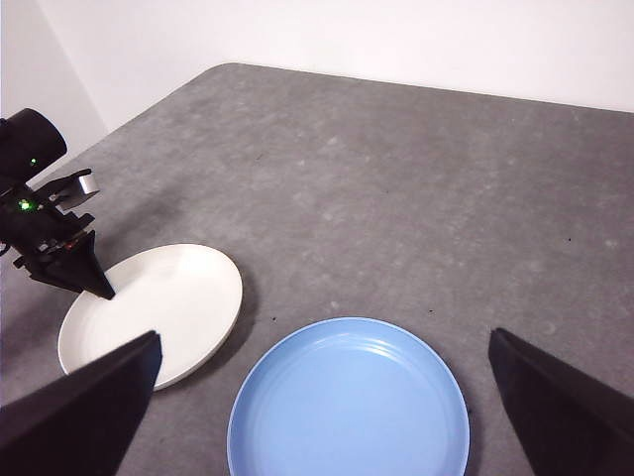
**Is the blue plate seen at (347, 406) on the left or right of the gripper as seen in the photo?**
The blue plate seen at (347, 406)? right.

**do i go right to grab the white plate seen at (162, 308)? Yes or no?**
No

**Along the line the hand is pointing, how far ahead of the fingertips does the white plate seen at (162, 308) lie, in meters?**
About 0.337 m.

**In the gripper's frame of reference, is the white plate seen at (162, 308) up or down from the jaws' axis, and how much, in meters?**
It's 0.186 m down.

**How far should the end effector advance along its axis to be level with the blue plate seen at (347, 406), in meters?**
It's 0.212 m.

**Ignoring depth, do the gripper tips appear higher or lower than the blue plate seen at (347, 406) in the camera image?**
The gripper tips are higher in the camera image.

